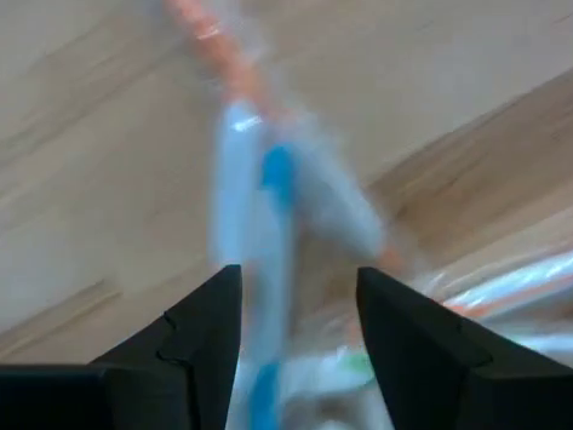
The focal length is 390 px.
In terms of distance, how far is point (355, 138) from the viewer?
133mm

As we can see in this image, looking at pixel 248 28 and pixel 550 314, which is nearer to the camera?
pixel 248 28

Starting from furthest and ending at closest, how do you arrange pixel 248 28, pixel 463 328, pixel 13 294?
pixel 13 294 > pixel 248 28 > pixel 463 328

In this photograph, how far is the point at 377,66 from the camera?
128 mm

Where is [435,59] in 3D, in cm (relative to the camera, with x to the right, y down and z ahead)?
(4.7, -4.9, 12.8)

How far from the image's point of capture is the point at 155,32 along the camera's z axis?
0.123 metres

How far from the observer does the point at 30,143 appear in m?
0.131

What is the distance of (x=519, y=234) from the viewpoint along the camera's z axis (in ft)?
0.464

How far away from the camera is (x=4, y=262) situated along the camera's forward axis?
5.57 inches

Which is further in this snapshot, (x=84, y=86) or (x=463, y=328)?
(x=84, y=86)

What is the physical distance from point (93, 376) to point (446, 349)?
52 mm

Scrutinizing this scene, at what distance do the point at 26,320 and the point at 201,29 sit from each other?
12.8 centimetres

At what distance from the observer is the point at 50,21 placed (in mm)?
121

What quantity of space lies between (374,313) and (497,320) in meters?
0.081

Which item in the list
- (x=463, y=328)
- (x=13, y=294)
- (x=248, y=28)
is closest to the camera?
(x=463, y=328)

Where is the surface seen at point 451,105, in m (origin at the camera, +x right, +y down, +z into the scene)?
(0.054, -0.036, 0.131)

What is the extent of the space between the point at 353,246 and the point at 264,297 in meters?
0.037

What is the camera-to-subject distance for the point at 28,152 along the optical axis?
0.132 metres

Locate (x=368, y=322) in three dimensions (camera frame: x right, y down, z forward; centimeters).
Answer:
(1.9, 2.5, 9.1)

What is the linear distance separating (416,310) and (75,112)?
12.2 centimetres

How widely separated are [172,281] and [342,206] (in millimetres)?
68

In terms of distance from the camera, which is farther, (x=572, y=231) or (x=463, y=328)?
(x=572, y=231)

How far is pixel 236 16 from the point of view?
0.405ft
